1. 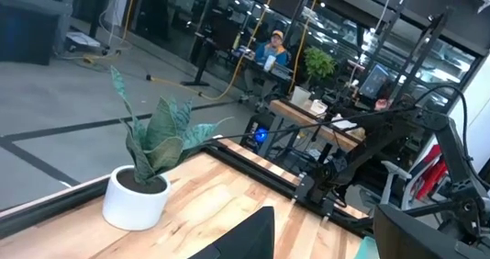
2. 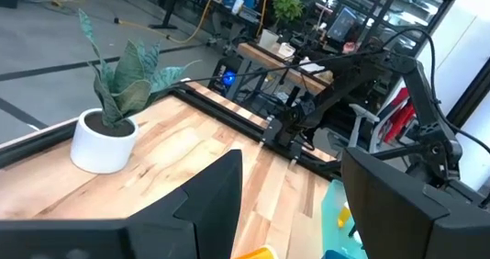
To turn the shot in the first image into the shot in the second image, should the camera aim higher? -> no
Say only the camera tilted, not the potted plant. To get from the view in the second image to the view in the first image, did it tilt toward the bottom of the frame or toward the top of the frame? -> toward the top of the frame
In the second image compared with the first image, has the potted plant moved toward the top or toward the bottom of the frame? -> toward the top
